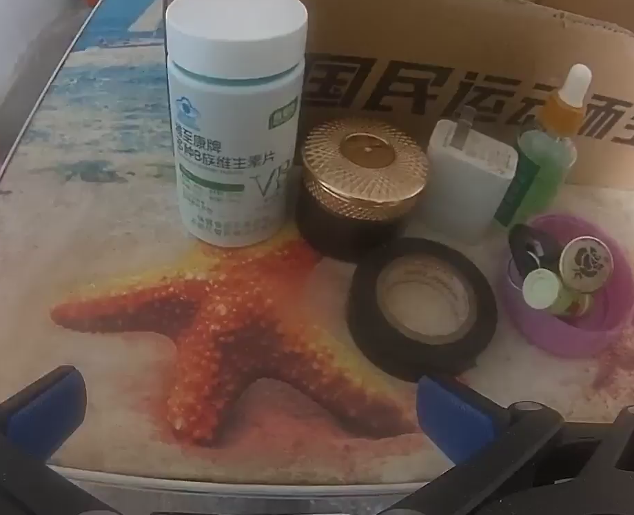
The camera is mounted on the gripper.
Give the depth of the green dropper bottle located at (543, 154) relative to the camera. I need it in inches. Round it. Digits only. 9
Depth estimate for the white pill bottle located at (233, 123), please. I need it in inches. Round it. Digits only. 7
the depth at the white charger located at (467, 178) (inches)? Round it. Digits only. 9
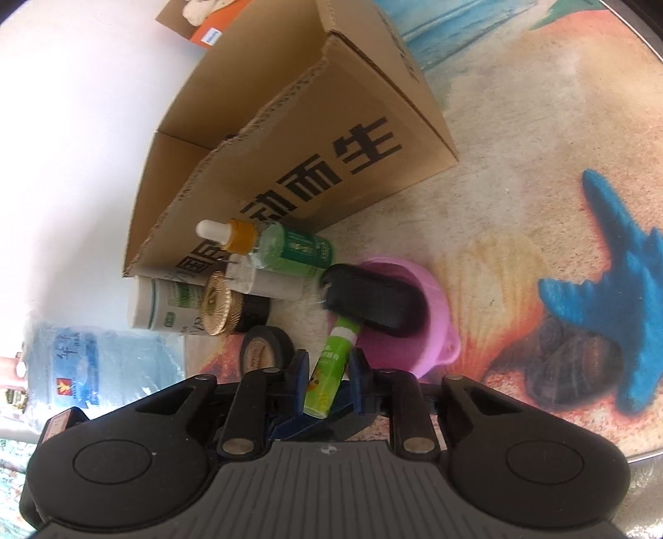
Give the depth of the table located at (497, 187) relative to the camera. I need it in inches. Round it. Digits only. 6
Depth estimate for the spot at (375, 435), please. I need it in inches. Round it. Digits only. 7
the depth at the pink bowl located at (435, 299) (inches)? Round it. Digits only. 6
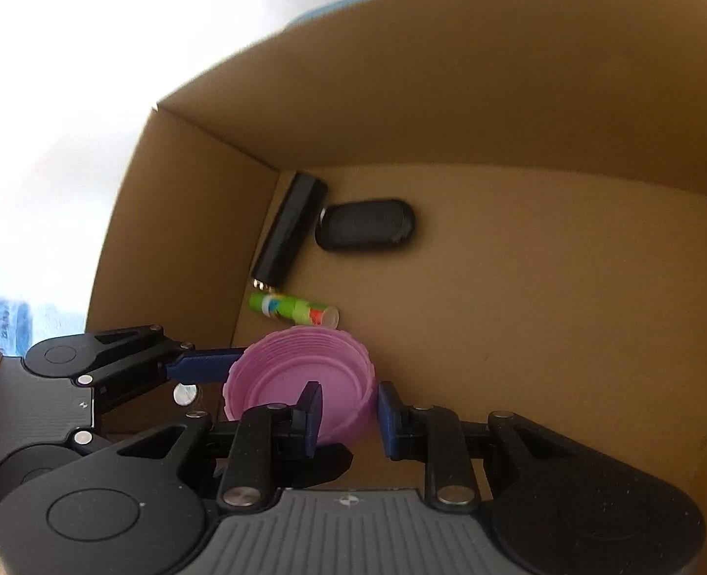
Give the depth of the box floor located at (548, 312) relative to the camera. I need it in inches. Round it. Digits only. 5
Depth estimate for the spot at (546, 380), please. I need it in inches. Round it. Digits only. 5
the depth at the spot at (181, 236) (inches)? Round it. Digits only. 8
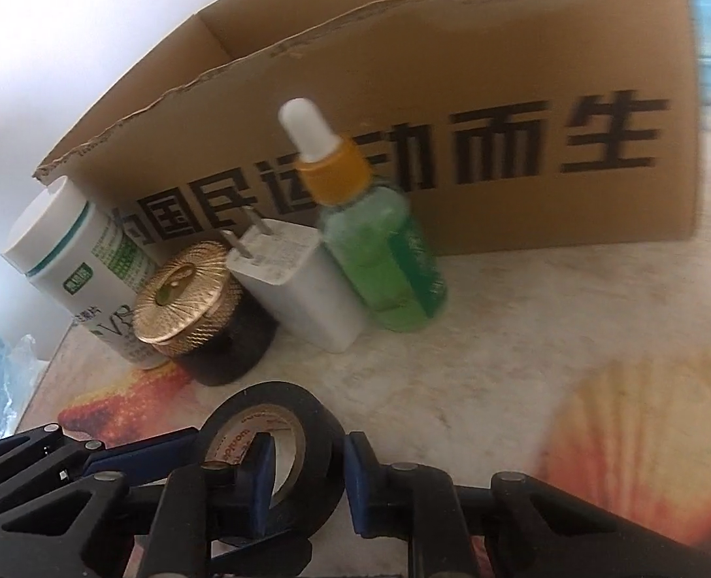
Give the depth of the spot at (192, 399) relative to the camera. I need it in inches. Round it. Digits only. 9
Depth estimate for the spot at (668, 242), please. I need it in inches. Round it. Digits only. 6
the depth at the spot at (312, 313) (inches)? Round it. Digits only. 7
